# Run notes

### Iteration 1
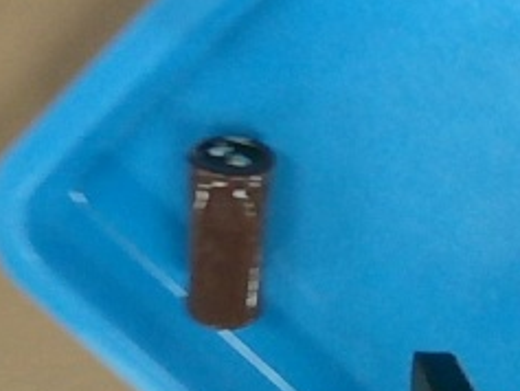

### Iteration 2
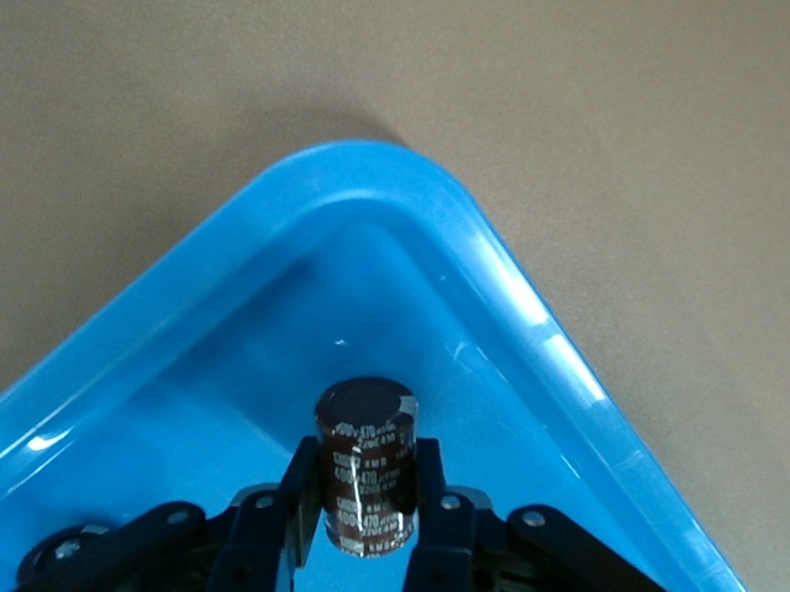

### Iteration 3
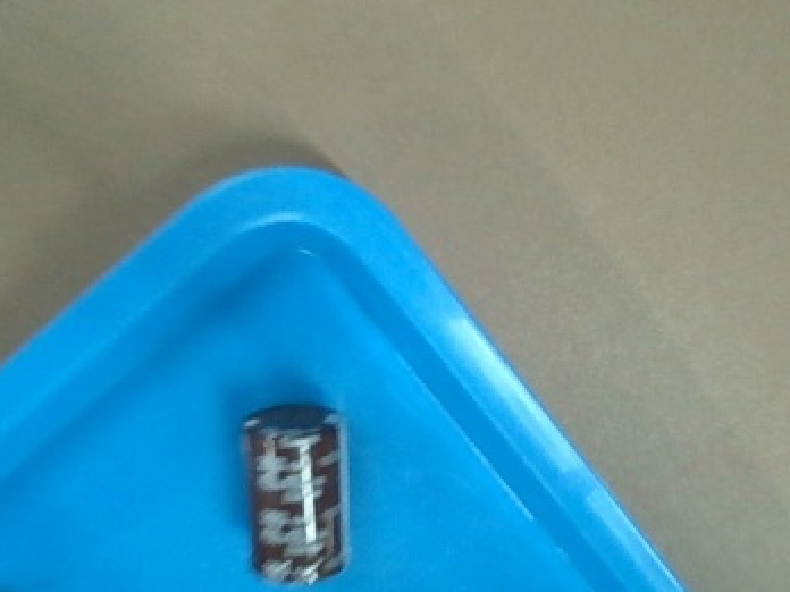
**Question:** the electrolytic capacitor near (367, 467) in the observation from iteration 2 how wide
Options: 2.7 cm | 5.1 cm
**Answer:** 2.7 cm

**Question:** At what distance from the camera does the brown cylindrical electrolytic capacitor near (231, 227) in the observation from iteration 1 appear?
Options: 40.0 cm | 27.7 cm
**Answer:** 27.7 cm

